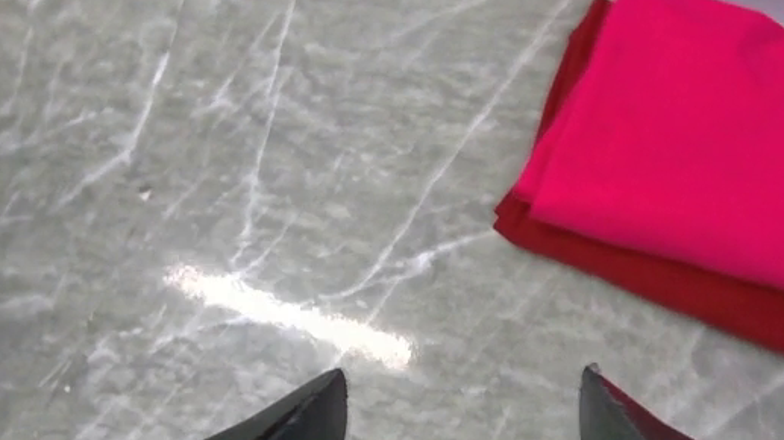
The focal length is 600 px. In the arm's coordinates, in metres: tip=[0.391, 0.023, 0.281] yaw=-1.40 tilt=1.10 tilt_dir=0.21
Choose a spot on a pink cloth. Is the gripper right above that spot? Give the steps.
Pink cloth: at (745, 147)
Going straight down, the gripper lands at: (507, 424)
Gap right in the image ≈ 0.159 m
Gap up in the image ≈ 0.175 m
Image right, in the arm's axes = (cos(yaw), sin(yaw)) = (cos(-1.40), sin(-1.40)) = (0.170, -0.985)
Image up, in the arm's axes = (-sin(yaw), cos(yaw)) = (0.985, 0.170)
Move = gap right * image right + gap up * image up = 0.159 * (0.170, -0.985) + 0.175 * (0.985, 0.170) = (0.199, -0.127) m
New position = tip + move = (0.391, 0.023) + (0.199, -0.127) = (0.590, -0.104) m
Length of the move = sqrt(0.199^2 + (-0.127)^2) = 0.236 m
Lined up (within 0.02 m)? 0.236 >= 0.02, so no
